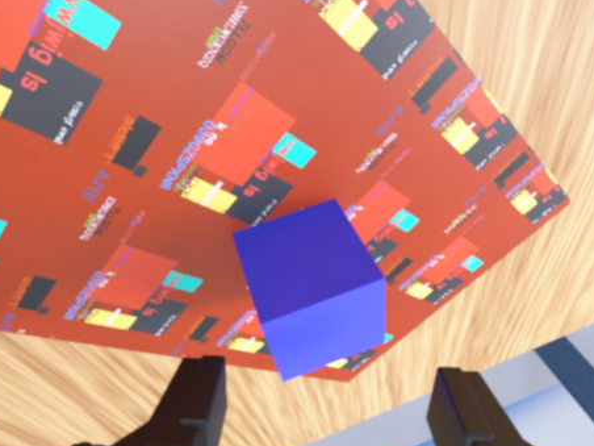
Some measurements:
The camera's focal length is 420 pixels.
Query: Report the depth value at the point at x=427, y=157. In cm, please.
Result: 13.4 cm
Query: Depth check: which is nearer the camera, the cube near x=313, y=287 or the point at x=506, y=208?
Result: The cube near x=313, y=287
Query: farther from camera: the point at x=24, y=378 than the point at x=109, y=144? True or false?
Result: True
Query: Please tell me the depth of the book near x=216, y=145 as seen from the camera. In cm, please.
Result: 10.6 cm
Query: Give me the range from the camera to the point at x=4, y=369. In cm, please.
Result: 14.8 cm
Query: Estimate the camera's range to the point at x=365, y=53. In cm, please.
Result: 10.3 cm
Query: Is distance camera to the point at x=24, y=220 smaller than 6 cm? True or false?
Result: False
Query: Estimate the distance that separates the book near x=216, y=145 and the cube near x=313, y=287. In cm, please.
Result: 4.5 cm
